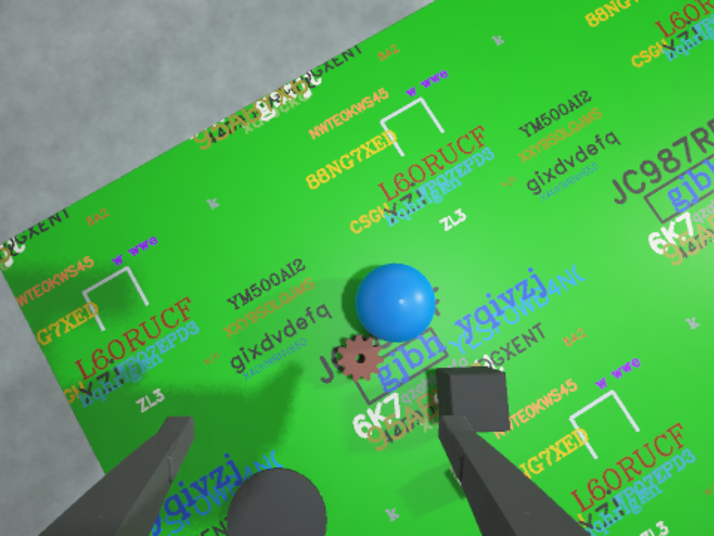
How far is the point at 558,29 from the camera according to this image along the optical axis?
0.44 metres

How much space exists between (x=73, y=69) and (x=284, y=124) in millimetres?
1054

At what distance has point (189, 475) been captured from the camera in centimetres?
36.8

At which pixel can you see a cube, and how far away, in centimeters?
(475, 396), 34.6 centimeters

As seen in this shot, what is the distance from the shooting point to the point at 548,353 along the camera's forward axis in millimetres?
400

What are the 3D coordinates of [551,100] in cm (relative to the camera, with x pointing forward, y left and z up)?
(42.8, -18.8, 16.3)

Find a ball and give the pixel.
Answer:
(394,302)

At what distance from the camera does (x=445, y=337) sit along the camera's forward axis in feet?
1.30

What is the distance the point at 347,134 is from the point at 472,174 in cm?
12.6

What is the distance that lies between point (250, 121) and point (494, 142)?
9.31 inches

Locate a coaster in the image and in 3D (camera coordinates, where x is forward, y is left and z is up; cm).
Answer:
(277, 505), at (36.6, 6.9, -20.6)

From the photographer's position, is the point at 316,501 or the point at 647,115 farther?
the point at 647,115

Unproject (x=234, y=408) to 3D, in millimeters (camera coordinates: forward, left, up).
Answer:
(377, 110, -126)

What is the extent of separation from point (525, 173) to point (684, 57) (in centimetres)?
20.1

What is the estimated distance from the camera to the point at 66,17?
1116mm

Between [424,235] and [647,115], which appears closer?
[424,235]

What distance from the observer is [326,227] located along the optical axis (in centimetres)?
40.0

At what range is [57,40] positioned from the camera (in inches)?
43.57

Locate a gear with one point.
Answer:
(362, 365)

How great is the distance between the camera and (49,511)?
0.97m
